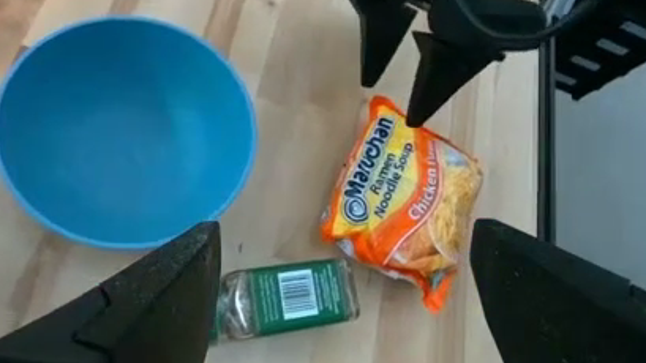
Point column 247, row 332 vs point column 315, row 70, which is nearer the lens?
point column 247, row 332
What depth would a depth sensor at the camera report for point column 130, row 239? In m, please. Digits only.
0.299
What distance is there between point column 218, row 158 and point column 130, row 239? In m, please. Digits only.
0.082
How far is point column 315, row 70 from point column 240, row 179? In m, please. Digits only.
0.166
Is point column 218, row 158 farther from the camera than point column 24, row 93, or is it the other way around?
point column 218, row 158
